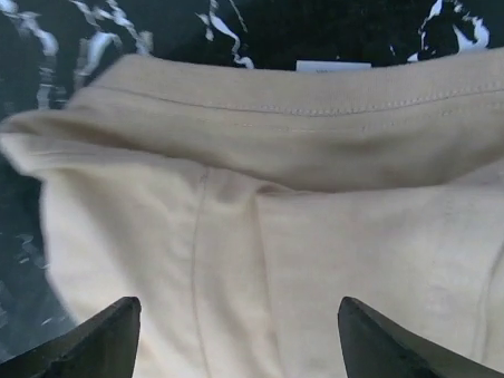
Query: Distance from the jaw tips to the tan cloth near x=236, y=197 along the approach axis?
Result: 7.2 cm
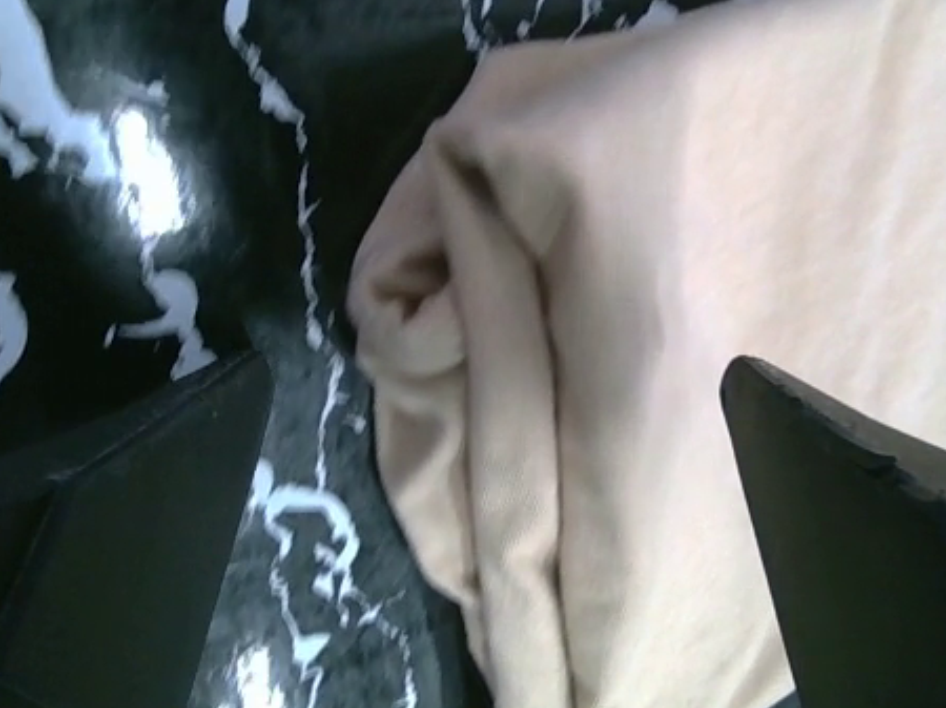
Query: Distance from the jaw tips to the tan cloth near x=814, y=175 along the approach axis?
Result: 6.1 cm
